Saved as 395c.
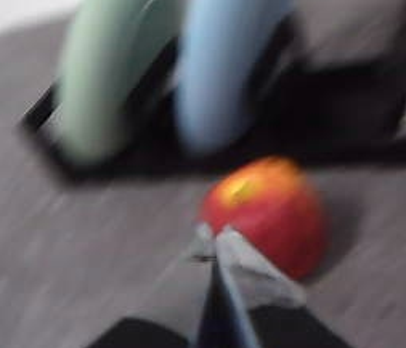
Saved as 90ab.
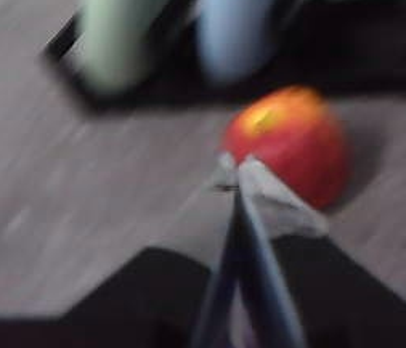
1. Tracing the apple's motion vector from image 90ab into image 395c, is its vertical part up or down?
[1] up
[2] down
2
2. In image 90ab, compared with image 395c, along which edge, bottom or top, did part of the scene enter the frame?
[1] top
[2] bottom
2
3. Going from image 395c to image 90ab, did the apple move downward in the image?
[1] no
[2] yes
1
